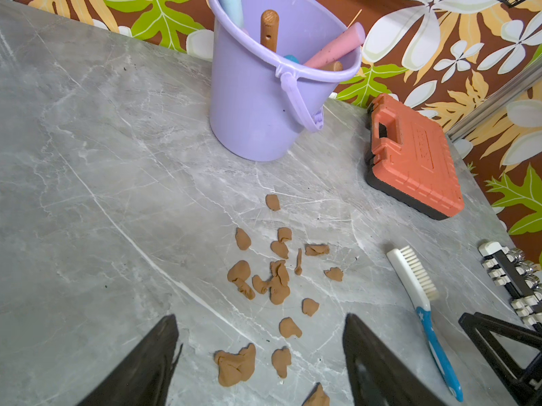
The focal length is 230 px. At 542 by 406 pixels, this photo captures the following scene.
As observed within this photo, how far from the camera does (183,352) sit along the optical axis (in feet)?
0.766

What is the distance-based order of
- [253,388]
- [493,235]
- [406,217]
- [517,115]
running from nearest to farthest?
[253,388] < [406,217] < [493,235] < [517,115]

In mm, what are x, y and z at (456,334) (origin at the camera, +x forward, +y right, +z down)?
(376, 290, 194)

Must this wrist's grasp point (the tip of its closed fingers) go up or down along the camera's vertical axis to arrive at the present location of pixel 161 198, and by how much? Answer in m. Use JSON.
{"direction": "up", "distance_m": 0.056}

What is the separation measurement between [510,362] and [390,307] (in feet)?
0.405

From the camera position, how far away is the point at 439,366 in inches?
12.97

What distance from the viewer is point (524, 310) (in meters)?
0.449

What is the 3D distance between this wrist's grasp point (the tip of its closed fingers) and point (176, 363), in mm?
190

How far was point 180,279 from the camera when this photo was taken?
26.5 cm

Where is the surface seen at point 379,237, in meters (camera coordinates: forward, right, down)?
(0.415, 0.190, 0.057)

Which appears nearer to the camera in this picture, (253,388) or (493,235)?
(253,388)

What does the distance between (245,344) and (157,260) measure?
5.38 inches

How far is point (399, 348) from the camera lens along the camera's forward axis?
12.88 inches

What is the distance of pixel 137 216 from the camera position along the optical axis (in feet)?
0.913

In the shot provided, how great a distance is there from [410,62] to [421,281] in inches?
19.48

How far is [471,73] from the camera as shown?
2.039ft

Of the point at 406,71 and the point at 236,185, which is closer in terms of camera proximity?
the point at 236,185

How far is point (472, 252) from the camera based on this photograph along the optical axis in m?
0.495

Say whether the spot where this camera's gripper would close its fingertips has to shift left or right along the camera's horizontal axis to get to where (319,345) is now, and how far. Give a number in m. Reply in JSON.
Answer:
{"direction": "right", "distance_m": 0.064}

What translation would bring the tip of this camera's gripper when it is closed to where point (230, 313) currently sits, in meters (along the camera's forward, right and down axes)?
(0.172, -0.043, 0.073)

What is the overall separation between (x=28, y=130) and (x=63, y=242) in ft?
0.525

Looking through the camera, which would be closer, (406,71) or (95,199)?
(95,199)

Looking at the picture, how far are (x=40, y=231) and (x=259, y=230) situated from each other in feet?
0.834

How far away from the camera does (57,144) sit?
0.282 meters

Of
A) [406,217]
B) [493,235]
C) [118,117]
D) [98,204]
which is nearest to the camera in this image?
[98,204]

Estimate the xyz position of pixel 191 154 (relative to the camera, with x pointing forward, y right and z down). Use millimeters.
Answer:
(353, -127, -73)

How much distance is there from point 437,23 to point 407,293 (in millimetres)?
538
